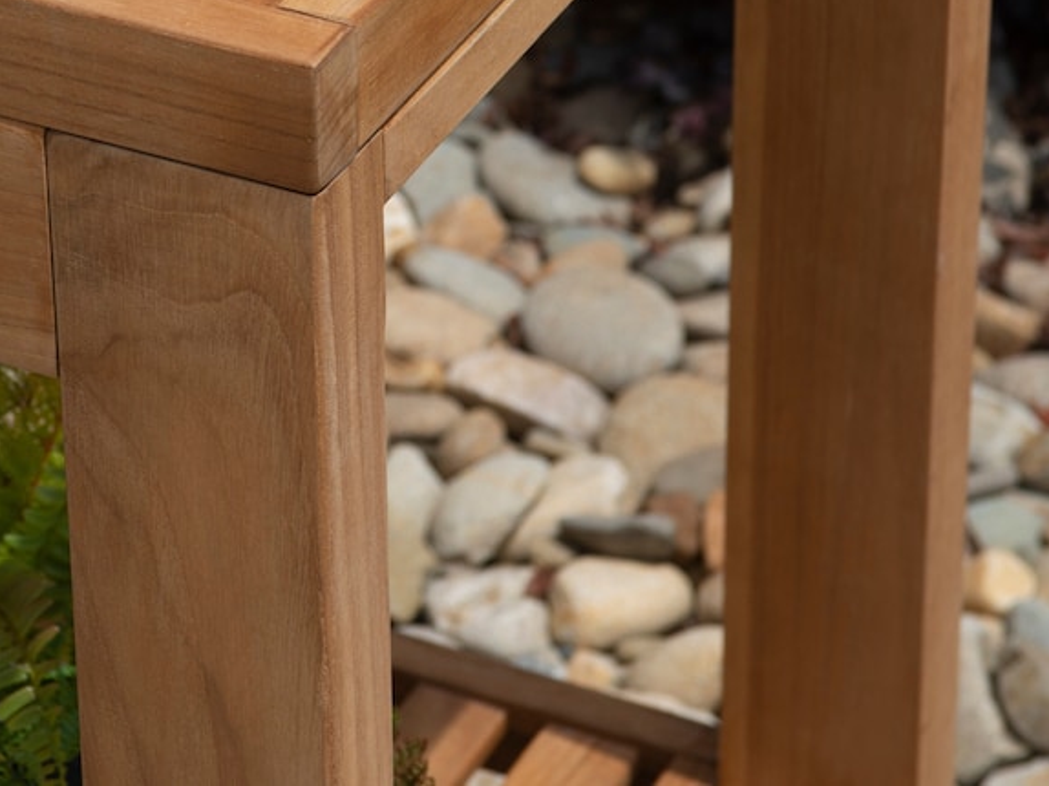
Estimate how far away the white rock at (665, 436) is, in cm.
305.5
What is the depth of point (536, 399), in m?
3.108
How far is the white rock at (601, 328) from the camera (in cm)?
317.3
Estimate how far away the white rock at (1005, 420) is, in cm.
304.2
